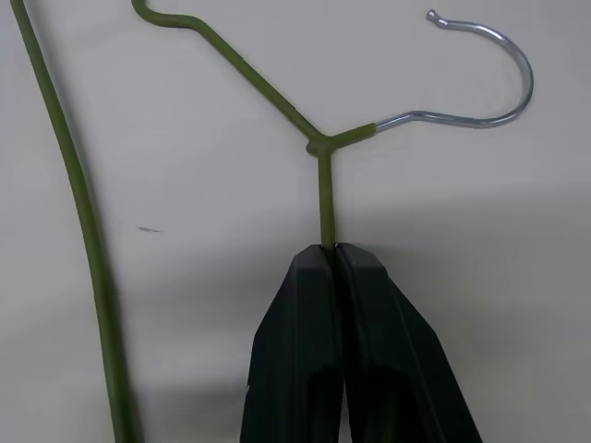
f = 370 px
Query: Which is farther from the spot the photo was taken from, the surface at column 415, row 342 or the surface at column 101, row 429?
Result: the surface at column 101, row 429
Query: How far apart are the surface at column 192, row 273 and the surface at column 162, row 355 in real space, point to point?
Result: roughly 2.3 cm
Query: Distance of the surface at column 162, row 355 from the lens?
Result: roughly 9.7 cm
Query: What's the depth to the surface at column 220, row 395?
Result: roughly 9.4 cm
Query: How far from the camera would you say the surface at column 149, row 320 is?
Result: roughly 10.0 cm
Query: Tell me how far into the scene the surface at column 449, row 118 sits, measured from the camera.
Result: roughly 10.9 cm
